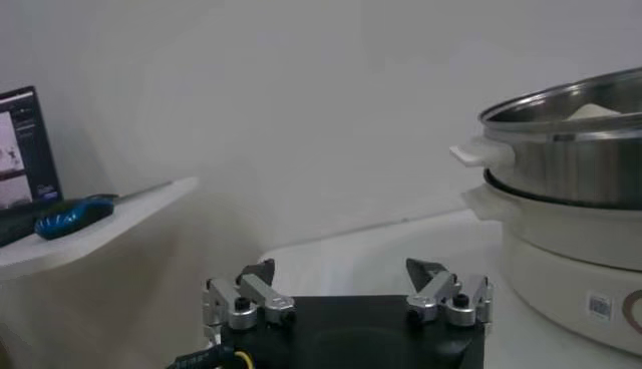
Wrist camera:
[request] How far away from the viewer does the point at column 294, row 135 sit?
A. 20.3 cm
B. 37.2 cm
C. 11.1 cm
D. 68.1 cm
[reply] D
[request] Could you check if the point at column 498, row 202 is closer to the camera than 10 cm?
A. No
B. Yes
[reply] A
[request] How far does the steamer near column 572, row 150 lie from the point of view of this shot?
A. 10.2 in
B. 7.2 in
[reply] A
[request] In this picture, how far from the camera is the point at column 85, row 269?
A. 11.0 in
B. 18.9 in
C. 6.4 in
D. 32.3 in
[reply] D
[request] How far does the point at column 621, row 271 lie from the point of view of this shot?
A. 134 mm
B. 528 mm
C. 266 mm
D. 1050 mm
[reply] C
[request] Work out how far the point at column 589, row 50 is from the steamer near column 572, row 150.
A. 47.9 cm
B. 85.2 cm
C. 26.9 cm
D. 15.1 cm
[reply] A
